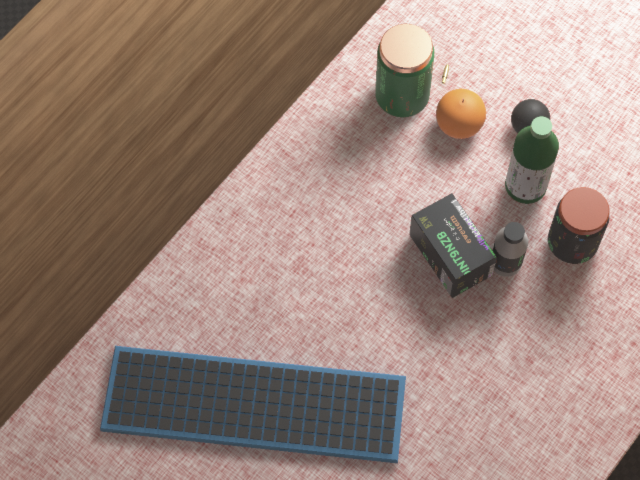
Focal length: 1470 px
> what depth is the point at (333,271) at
7.3 feet
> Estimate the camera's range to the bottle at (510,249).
7.1 feet
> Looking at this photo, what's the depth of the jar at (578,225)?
7.0 feet
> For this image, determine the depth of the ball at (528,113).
7.5 feet
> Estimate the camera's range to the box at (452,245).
7.1 feet
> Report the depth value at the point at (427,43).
7.3 feet
